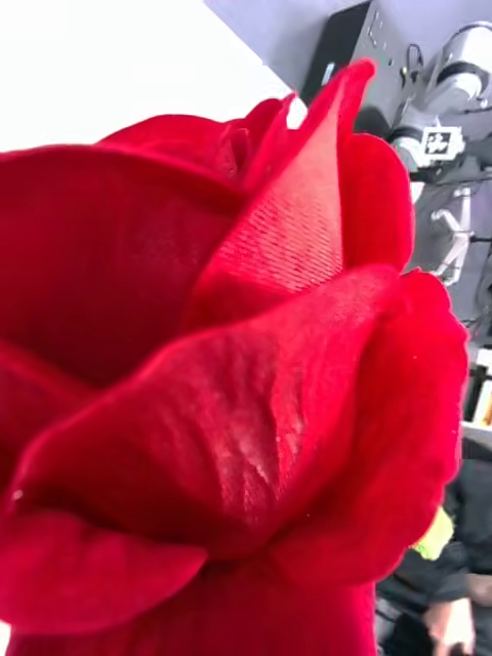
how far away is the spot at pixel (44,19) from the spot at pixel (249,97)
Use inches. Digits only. 7.0
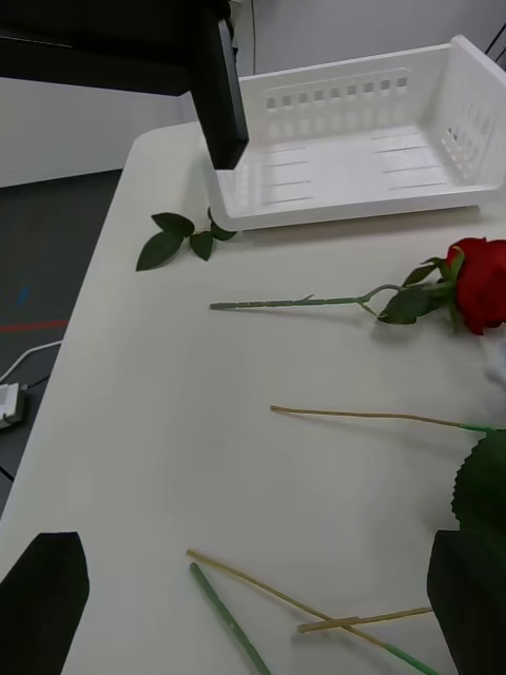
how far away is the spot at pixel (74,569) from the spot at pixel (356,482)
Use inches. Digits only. 10.5
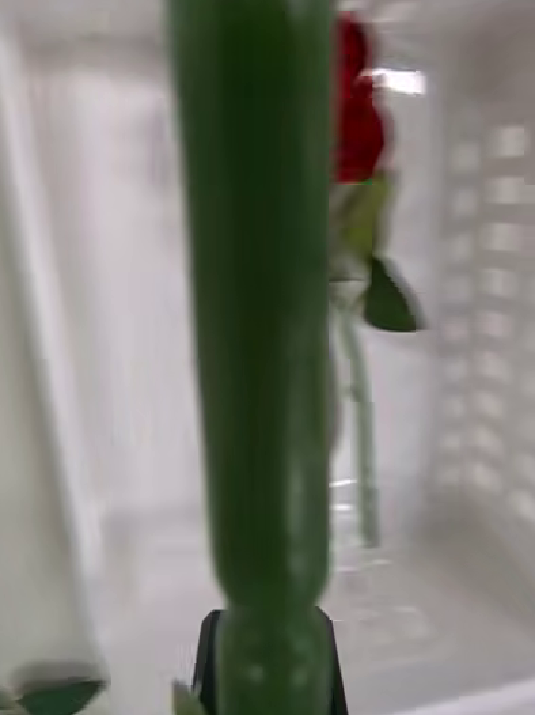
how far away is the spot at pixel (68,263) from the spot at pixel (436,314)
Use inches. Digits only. 8.4
